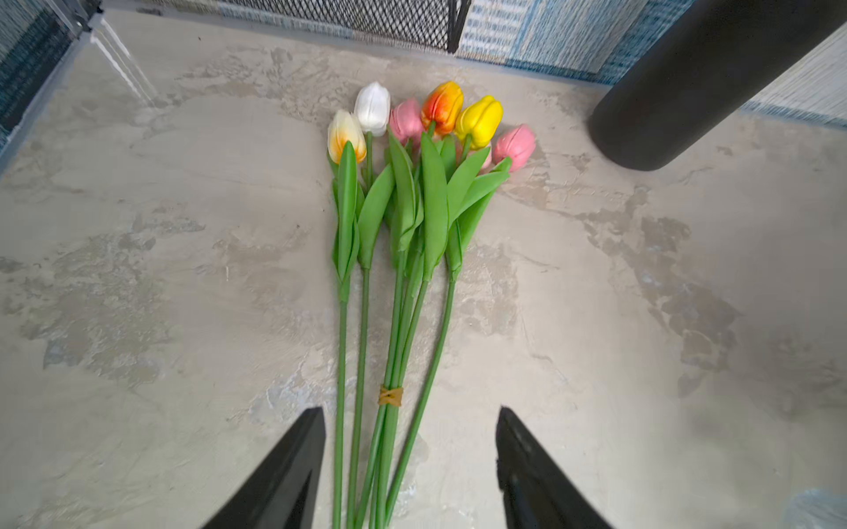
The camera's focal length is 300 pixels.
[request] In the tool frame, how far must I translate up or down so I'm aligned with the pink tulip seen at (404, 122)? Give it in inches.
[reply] In the gripper frame, the vertical correction needed to align with the pink tulip seen at (404, 122) is 2.7in up.
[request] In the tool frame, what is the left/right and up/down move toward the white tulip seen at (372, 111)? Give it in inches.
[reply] To line the gripper up with the white tulip seen at (372, 111) in its own frame, it should move 1.1in to the left and 3.0in up.
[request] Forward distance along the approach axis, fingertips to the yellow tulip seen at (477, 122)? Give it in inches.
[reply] Roughly 8.0in ahead of the tips.
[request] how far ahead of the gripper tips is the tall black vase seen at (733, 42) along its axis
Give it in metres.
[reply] The tall black vase seen at (733, 42) is 0.207m ahead.
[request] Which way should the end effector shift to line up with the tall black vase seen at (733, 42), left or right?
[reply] Easy: right.
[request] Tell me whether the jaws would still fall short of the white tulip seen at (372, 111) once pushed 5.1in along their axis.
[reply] yes
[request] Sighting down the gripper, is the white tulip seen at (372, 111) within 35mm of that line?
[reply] no
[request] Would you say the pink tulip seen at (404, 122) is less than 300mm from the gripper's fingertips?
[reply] yes
